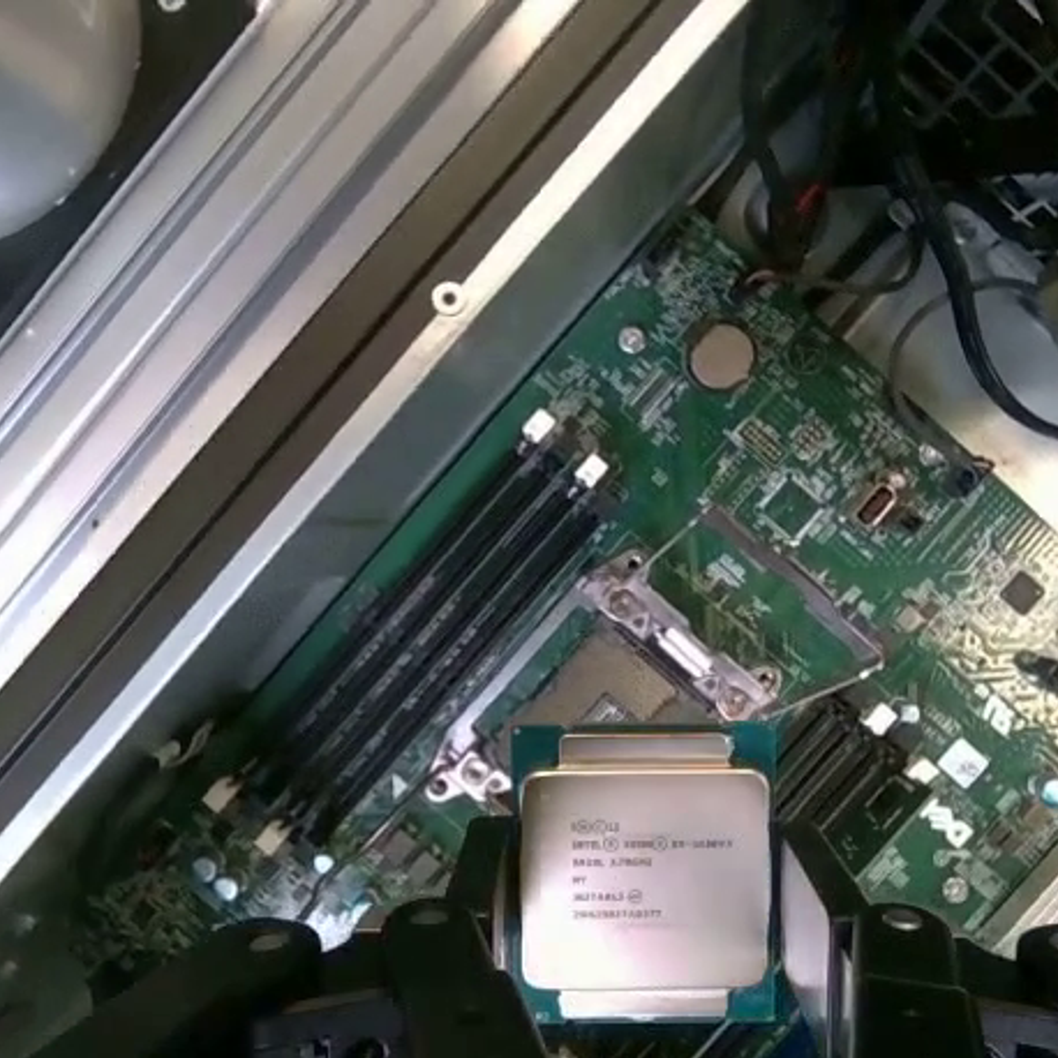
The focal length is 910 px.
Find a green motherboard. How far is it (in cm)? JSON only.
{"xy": [948, 601], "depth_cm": 29.1}
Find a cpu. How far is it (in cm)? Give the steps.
Position in the image: (643, 892)
Edge pixels: (643, 731), (643, 1017)
Size in the image = 1017 - 731 = 286 px
True size ~ 4.2 cm
Distance from the camera = focal length * true size / size in the image = 910 * 4.2 / 286 = 13.4 cm
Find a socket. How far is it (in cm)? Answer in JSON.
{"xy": [611, 694], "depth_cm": 28.5}
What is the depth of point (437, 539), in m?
0.286
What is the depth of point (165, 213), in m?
0.307
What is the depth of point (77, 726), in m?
0.137
